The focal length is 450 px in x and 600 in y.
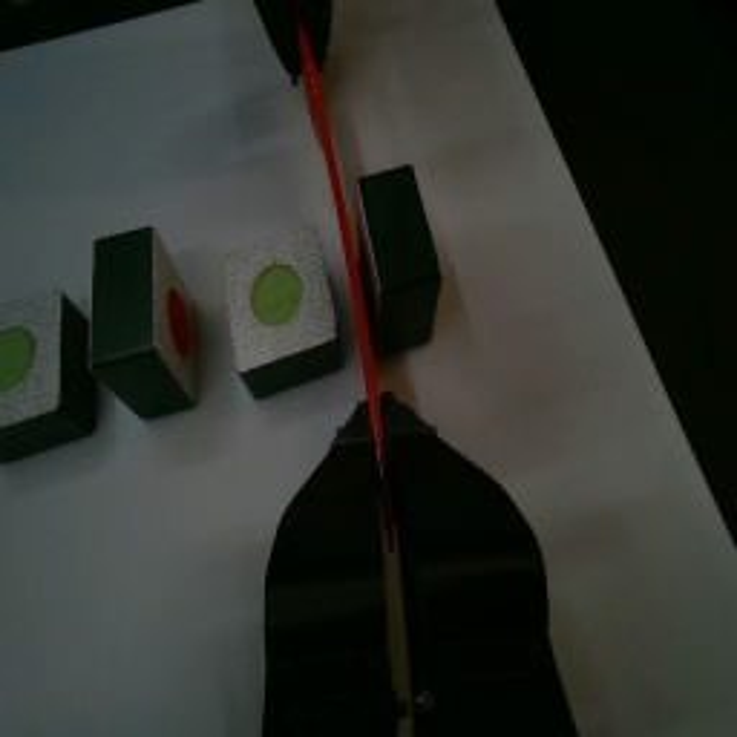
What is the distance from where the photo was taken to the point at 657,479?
137 millimetres

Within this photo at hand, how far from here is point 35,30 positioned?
0.192 m

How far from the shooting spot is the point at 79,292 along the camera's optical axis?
0.529ft

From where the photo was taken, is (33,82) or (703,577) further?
(33,82)

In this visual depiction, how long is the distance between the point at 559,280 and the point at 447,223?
42 mm

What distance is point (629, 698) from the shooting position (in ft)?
0.403

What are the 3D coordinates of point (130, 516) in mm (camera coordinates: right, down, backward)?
(-76, 34, -140)

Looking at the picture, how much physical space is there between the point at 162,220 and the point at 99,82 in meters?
0.061

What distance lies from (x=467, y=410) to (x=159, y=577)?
0.104 m

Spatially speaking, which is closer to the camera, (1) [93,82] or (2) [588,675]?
(2) [588,675]

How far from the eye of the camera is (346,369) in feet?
0.493

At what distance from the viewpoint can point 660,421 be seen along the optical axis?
5.58 inches

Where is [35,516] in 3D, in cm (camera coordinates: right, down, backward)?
(-10.7, 3.4, -14.1)

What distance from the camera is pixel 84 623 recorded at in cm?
13.4

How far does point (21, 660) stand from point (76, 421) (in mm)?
55

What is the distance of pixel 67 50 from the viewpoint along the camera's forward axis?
0.620 feet

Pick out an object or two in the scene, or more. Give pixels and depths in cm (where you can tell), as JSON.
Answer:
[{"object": "white cutting board", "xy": [174, 145], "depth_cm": 17.5}, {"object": "sushi roll", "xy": [289, 303]}]
